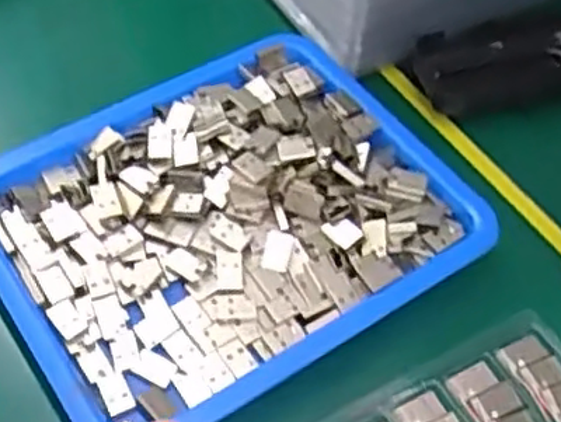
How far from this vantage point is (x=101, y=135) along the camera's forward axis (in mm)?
415

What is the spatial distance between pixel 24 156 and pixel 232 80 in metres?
0.119

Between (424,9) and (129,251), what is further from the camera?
(424,9)

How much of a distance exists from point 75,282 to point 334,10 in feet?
0.677

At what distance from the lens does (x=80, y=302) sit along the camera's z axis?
1.209ft

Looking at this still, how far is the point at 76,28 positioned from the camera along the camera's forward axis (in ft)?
1.688

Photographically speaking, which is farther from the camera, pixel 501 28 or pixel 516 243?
pixel 501 28

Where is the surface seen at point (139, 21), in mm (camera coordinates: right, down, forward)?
(-91, -123, 528)

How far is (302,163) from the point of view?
40.9 cm

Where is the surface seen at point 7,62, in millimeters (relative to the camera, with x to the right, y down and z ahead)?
(-169, -92, 499)

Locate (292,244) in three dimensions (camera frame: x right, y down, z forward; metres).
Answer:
(0.006, 0.016, 0.395)

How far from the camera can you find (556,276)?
1.334 ft

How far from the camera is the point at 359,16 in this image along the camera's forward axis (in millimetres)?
445

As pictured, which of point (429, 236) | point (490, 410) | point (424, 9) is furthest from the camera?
point (424, 9)

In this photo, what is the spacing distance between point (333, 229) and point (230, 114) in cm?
8.4

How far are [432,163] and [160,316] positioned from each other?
160mm

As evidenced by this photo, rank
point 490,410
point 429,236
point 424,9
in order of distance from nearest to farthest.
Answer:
1. point 490,410
2. point 429,236
3. point 424,9

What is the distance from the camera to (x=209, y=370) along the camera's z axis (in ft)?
1.184

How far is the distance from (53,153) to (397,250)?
0.178 m

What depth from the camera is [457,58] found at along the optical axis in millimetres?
488

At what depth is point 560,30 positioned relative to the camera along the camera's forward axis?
1.631 feet

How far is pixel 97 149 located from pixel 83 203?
32 millimetres

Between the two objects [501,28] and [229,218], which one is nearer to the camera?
[229,218]
